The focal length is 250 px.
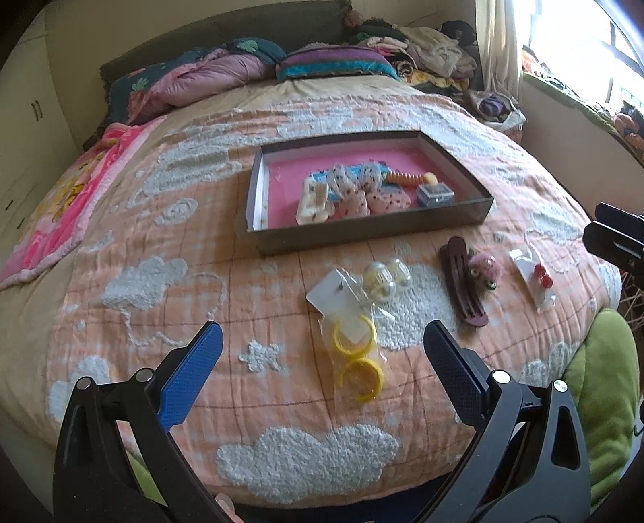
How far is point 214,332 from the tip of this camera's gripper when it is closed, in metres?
0.056

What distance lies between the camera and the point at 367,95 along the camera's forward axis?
0.663 m

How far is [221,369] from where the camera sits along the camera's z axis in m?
0.193

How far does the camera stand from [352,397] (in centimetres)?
17.5

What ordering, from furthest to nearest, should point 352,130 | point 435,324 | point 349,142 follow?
point 352,130
point 349,142
point 435,324

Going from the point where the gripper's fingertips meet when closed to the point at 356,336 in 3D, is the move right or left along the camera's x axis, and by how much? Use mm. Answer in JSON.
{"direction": "right", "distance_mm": 29}

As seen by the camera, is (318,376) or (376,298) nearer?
(318,376)

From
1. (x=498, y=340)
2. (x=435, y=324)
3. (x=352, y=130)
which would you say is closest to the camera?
(x=435, y=324)

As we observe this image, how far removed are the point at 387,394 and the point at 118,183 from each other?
28.46 inches

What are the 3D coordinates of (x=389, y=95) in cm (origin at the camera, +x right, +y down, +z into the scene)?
(21.8, -52.1, 65.9)

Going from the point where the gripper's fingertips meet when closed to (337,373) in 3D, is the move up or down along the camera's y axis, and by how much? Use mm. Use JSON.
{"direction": "down", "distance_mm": 59}

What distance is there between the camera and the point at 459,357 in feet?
0.256

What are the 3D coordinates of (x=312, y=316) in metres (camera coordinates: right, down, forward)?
(-0.008, 0.054, 0.223)

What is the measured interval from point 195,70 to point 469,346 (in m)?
1.480

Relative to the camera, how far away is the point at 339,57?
92.8 centimetres

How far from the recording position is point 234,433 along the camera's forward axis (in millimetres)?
160

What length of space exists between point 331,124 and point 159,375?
581 millimetres

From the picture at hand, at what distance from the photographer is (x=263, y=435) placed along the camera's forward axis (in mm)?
160

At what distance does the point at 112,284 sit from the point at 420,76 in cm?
189.8

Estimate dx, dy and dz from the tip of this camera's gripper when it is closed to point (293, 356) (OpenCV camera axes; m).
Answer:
(-0.024, 0.051, 0.070)

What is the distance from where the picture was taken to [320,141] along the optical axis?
401 millimetres

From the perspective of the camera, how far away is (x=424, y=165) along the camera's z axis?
0.376 metres

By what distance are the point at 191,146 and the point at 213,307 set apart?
48.5cm

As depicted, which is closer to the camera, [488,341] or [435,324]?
[435,324]

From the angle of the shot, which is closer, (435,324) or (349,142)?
(435,324)

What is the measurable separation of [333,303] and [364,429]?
115 mm

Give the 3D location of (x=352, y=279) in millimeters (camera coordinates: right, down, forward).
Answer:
(29, 22, 233)
